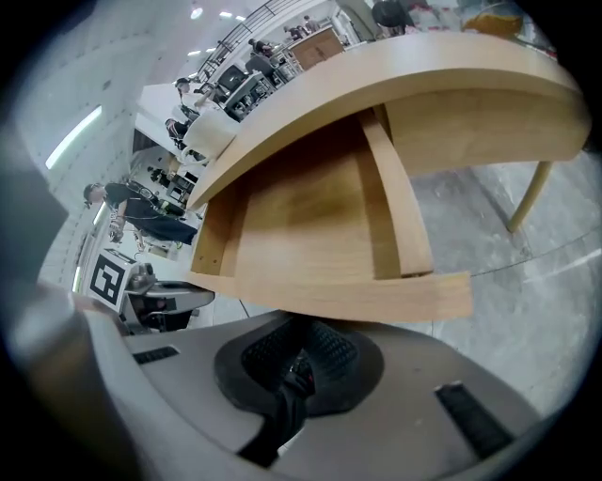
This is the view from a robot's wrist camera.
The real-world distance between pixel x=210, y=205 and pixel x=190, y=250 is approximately 86.8 in.
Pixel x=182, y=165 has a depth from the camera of 102.8 in.
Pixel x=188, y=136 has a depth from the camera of 8.5 in.
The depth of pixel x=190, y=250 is 73.4 in.
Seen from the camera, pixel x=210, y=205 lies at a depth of 11.9 in.
